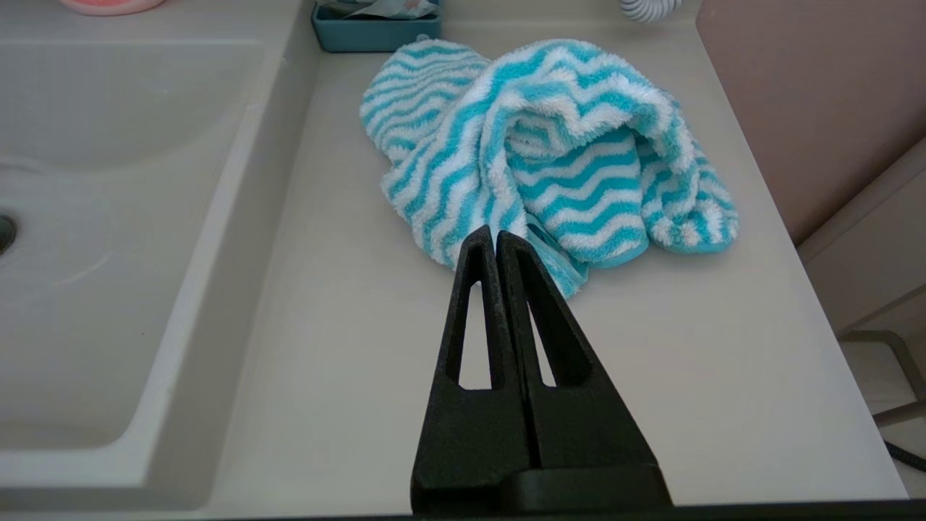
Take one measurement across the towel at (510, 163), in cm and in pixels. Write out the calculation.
Actual size ≈ 18.2 cm
Edge pixels: (389, 201), (680, 111)
Size in the image = √((680 − 389)² + (201 − 111)²) = 305 px
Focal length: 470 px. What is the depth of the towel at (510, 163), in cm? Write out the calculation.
Distance = focal length × actual size / size in the image = 470 × 18.2 / 305 = 28.0 cm
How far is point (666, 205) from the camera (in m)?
0.297
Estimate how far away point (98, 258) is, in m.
0.381
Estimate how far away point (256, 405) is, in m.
0.272
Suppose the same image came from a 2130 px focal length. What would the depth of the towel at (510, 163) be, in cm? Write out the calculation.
Distance = focal length × actual size / size in the image = 2130 × 18.2 / 305 = 127.1 cm
